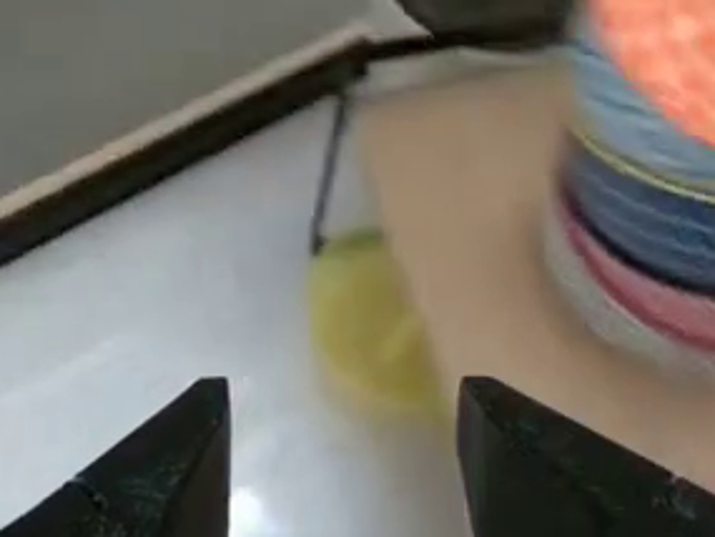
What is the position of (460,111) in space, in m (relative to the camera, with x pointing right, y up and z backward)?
(0.046, 0.073, -0.388)

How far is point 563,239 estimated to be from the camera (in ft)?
1.001

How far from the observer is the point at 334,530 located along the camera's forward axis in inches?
17.54

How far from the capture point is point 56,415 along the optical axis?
1.466ft

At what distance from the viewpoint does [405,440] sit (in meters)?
0.476

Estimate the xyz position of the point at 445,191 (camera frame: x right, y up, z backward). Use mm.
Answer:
(38, 34, -369)

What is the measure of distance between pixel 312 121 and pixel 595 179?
329mm

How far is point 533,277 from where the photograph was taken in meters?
0.358

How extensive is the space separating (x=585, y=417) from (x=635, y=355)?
37 millimetres

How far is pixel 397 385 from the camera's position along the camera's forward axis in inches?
19.24

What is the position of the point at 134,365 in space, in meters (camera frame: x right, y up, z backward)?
(-0.132, -0.057, -0.467)

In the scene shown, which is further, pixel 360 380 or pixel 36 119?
pixel 36 119

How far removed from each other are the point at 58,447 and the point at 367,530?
178mm

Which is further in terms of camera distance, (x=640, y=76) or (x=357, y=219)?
(x=357, y=219)

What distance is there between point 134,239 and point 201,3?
51.73 inches

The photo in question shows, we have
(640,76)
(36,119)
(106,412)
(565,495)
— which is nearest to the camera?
(565,495)

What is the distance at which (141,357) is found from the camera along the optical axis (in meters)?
0.470

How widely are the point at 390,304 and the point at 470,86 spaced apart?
16.3 cm

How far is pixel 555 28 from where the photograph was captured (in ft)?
1.337

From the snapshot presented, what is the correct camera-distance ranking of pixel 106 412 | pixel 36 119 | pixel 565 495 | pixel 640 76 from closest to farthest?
pixel 565 495 < pixel 640 76 < pixel 106 412 < pixel 36 119

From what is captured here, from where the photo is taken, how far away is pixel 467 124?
38.5 cm

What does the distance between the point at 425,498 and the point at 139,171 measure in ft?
0.875

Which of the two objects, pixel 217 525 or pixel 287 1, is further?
pixel 287 1
